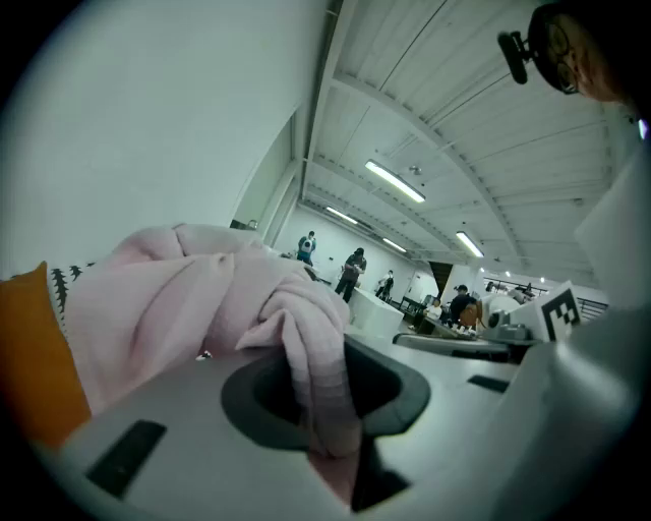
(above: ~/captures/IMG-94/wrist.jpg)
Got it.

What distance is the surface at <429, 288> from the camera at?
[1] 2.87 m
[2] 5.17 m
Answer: 2
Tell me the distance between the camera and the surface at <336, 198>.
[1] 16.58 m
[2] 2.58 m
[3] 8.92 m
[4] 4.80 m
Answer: 4
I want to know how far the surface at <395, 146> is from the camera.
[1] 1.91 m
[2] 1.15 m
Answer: 1
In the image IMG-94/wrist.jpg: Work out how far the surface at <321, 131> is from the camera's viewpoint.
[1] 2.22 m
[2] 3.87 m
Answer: 1
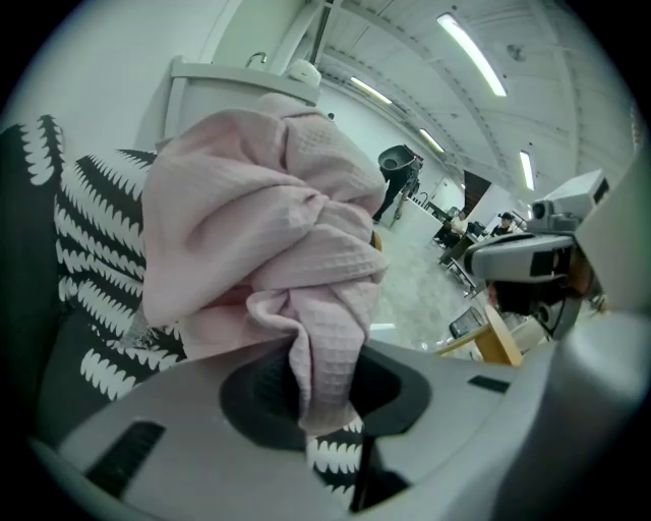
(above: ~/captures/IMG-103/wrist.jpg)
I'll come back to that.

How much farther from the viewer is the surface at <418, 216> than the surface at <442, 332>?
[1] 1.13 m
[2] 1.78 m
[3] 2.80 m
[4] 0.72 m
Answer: 1
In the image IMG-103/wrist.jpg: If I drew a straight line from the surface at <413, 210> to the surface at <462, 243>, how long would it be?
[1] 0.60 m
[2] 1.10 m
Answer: 2
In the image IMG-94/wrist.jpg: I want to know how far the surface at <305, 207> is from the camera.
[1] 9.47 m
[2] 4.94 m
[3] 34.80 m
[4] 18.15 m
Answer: 2
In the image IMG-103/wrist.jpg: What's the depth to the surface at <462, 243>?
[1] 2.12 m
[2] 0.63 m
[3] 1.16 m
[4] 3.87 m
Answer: 1
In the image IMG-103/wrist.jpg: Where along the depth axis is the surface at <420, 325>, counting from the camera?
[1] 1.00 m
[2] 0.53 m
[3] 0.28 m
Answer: 1
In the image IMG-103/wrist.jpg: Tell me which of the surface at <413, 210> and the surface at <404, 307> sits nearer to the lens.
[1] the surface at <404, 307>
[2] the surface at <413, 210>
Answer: 1
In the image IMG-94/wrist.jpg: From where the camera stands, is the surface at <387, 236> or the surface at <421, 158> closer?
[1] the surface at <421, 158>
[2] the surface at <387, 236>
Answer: 1
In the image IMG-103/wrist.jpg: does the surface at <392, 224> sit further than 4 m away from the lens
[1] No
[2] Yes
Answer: 1
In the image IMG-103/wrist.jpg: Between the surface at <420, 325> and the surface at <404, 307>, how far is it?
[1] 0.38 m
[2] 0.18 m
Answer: 2
